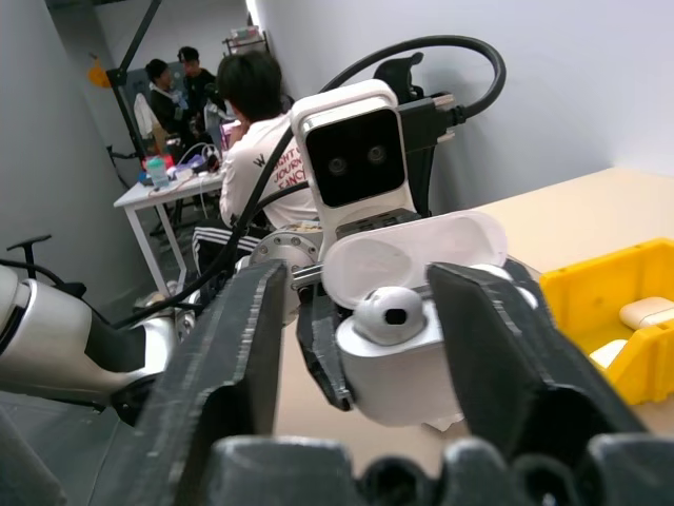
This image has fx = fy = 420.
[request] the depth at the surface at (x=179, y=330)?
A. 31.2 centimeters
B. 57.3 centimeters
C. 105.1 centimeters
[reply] A. 31.2 centimeters
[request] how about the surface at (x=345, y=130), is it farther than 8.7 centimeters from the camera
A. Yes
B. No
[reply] A. Yes
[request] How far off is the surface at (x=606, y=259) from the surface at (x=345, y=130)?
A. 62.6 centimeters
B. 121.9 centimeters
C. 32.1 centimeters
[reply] C. 32.1 centimeters
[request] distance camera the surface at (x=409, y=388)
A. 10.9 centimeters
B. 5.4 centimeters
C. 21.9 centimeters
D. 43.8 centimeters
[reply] A. 10.9 centimeters
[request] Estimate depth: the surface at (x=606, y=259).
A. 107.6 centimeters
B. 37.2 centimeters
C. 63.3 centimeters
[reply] B. 37.2 centimeters
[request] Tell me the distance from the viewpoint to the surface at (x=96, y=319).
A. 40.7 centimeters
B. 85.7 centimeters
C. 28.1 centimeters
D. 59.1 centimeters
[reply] C. 28.1 centimeters
